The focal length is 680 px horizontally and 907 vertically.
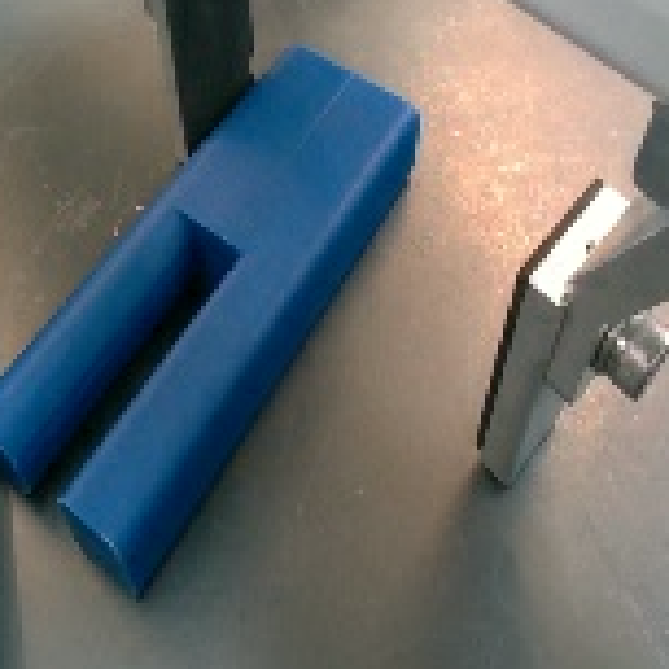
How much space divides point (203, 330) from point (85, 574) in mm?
39

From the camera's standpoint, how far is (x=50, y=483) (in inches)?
4.96

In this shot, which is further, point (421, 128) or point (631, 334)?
point (421, 128)

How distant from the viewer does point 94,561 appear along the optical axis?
0.118 metres

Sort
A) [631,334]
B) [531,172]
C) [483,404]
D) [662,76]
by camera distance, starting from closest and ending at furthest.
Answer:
[662,76], [631,334], [483,404], [531,172]

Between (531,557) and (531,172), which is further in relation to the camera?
(531,172)

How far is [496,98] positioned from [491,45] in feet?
0.060

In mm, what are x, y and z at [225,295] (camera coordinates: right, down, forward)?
(-21, -5, 129)

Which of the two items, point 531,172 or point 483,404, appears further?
point 531,172

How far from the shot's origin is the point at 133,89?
0.183 m

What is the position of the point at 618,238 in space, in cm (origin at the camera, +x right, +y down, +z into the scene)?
(4.2, -1.1, 10.2)

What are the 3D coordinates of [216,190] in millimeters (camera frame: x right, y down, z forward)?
(-25, -22, 143)

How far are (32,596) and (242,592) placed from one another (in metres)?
0.037

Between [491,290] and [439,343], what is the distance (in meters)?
0.017

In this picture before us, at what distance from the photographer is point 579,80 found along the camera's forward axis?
19.0cm

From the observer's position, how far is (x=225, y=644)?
0.369 feet

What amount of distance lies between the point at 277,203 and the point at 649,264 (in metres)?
0.073

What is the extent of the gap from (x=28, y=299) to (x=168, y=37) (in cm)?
5.4

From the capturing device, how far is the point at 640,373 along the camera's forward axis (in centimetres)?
10.8

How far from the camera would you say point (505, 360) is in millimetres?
122

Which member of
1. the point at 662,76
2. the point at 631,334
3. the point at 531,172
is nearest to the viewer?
the point at 662,76

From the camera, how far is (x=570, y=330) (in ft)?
0.357

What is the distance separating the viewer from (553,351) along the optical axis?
0.113 metres
